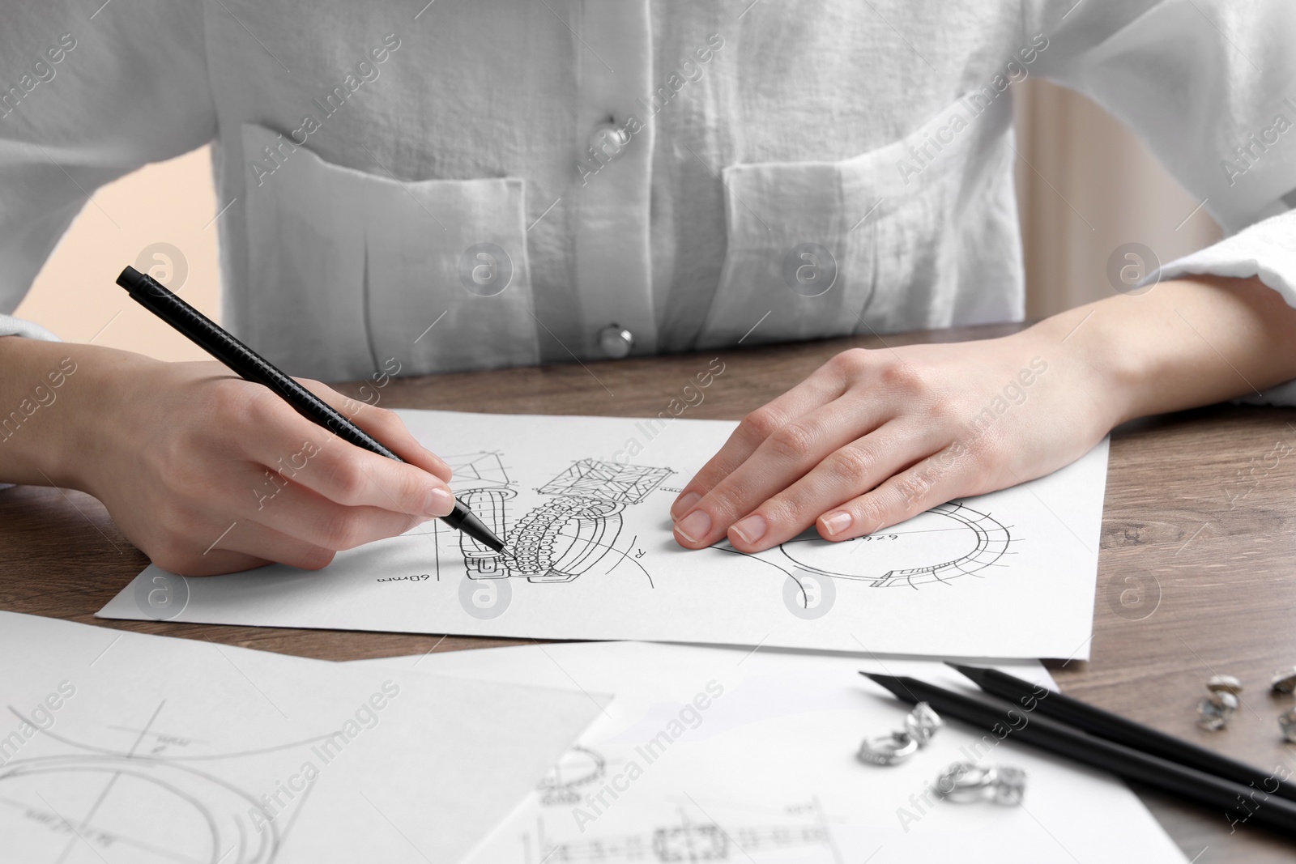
In real life, the black drawing pen at (x=276, y=380) is about 140mm long.
In real life, the paper with pencil sketch at (x=658, y=582) is about 293mm long.
In real life, the jewelry piece on table at (x=982, y=784) is about 20mm long.
Looking at the paper with pencil sketch at (x=658, y=582) and the jewelry piece on table at (x=982, y=784), what sits nearer the lens is the jewelry piece on table.
The distance between the camera and the black drawing pen at (x=276, y=380) comes out to 410mm.
